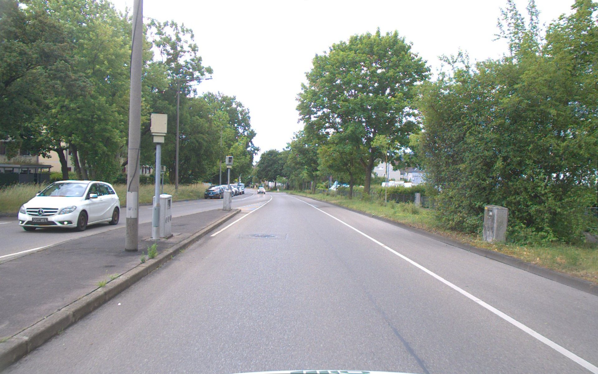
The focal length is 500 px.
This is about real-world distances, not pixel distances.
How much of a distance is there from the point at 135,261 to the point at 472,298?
18.3 ft

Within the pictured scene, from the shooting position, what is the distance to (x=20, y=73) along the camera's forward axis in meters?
24.0

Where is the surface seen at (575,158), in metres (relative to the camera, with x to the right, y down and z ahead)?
(6.78, -0.60, 12.56)

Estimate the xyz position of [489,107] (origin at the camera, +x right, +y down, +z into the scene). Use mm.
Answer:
(5081, -1984, 13771)

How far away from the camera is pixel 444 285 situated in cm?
803

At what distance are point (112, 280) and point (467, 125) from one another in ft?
35.3

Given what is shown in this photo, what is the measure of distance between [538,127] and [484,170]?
71.7 inches

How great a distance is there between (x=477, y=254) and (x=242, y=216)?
44.6 feet

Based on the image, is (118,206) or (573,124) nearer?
(573,124)

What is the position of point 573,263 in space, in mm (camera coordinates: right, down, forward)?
(4989, 1398, 9310)

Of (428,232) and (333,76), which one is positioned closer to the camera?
(428,232)

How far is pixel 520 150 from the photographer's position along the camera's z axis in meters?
13.5

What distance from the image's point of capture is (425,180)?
1826 cm

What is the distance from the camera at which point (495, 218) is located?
1300 centimetres

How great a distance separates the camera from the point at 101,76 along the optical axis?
3420 cm

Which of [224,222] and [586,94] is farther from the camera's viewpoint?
[224,222]

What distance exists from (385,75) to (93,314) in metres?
34.8

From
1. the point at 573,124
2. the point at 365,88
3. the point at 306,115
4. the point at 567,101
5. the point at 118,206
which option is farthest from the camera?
the point at 306,115

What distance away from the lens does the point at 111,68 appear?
3471cm

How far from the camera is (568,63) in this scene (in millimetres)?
13371

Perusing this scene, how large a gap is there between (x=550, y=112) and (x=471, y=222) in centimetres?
354

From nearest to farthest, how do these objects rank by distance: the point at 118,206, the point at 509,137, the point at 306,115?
the point at 509,137 → the point at 118,206 → the point at 306,115

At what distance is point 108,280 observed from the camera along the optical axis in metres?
7.16
